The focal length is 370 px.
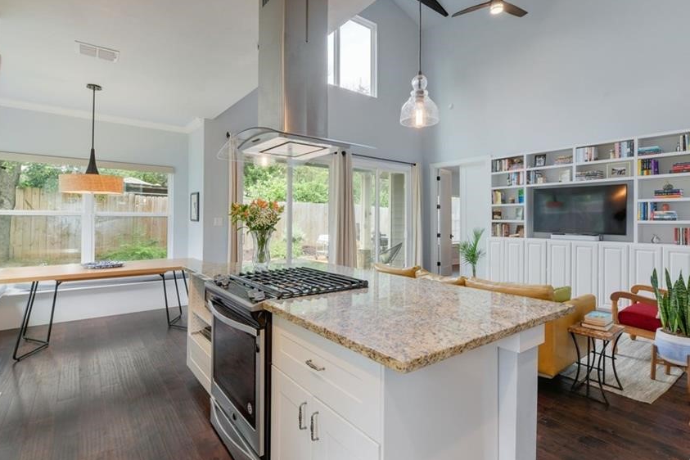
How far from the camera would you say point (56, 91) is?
404 centimetres

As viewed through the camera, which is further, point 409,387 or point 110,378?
point 110,378

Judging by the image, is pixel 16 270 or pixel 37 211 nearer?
pixel 16 270

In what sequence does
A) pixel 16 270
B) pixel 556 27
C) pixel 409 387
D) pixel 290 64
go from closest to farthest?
pixel 409 387
pixel 290 64
pixel 16 270
pixel 556 27

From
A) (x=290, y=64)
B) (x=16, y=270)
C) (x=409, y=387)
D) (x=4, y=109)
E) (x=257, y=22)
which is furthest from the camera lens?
(x=4, y=109)

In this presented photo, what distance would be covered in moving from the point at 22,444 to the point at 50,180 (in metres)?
3.68

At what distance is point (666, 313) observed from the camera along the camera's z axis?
8.05 ft

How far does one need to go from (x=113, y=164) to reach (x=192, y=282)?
304cm

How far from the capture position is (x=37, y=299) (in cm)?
448

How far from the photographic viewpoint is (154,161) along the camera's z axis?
5.38 metres

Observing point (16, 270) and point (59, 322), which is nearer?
point (16, 270)

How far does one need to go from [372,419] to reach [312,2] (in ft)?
7.57

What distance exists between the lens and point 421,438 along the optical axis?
121 cm

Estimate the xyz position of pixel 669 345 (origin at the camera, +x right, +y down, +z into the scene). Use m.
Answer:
(2.15, 0.76, 2.34)

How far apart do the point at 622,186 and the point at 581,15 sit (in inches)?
101

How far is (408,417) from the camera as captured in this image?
1172mm

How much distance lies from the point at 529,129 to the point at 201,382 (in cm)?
557

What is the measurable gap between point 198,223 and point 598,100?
5.86 metres

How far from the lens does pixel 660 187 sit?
4385 millimetres

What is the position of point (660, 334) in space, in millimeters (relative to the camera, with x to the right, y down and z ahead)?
(2158, 711, 2412)

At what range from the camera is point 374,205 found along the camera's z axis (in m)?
6.83

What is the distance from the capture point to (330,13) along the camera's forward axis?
8.77ft

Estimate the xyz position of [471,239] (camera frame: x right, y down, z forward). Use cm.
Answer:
(240, 17, 676)
